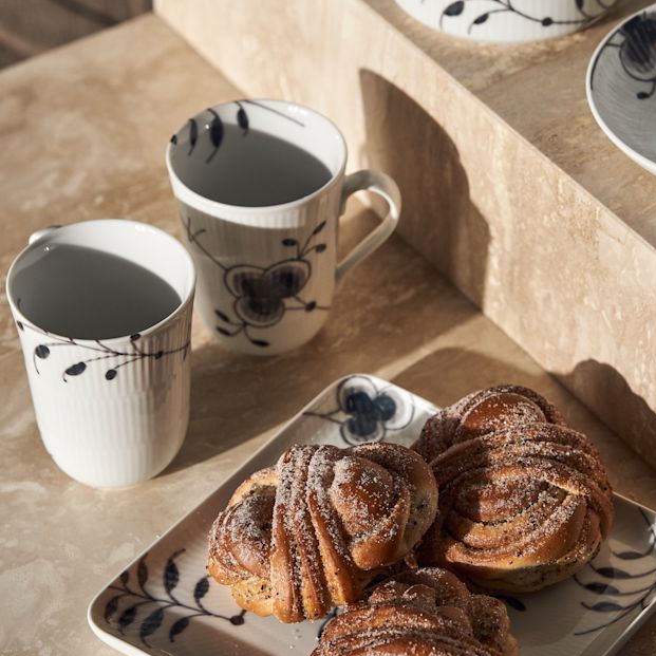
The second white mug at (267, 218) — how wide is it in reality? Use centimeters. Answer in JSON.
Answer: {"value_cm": 11.3}
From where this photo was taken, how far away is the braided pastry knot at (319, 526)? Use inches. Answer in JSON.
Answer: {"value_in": 35.0}
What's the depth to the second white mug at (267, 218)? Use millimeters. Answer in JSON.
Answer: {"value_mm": 986}
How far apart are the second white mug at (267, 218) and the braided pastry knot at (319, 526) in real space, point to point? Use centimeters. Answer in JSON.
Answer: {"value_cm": 15.5}
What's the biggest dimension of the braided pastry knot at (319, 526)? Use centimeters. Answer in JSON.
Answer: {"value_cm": 9.3}
